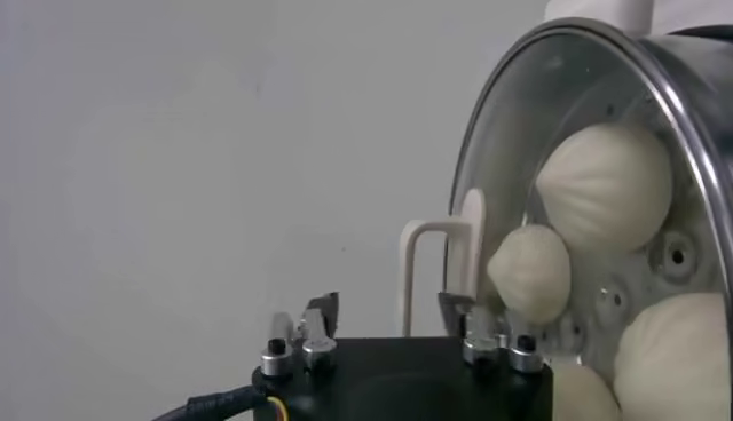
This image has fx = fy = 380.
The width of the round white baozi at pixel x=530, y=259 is 5.9 cm.
